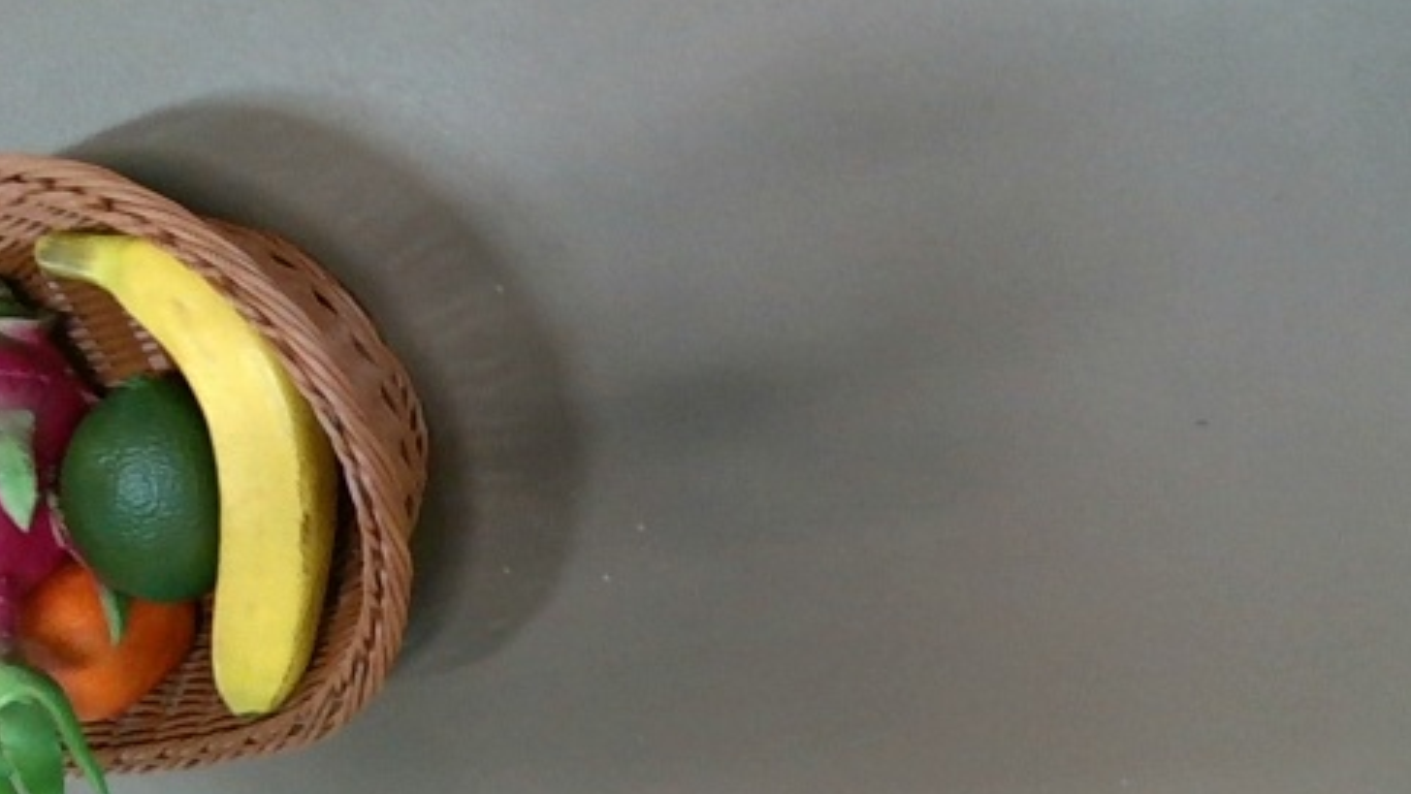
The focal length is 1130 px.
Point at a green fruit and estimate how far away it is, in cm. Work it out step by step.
Location: (141, 504)
Opposite edges: (139, 379), (139, 594)
Apparent size = 594 − 379 = 215 px
Actual size ≈ 8.0 cm
Distance from the camera = focal length × actual size ÷ apparent size = 1130 × 8.0 ÷ 215 = 42.0 cm
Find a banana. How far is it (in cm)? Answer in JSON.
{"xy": [277, 469], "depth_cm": 40.1}
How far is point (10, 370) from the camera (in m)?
0.409
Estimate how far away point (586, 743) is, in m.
0.492
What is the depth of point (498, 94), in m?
0.383
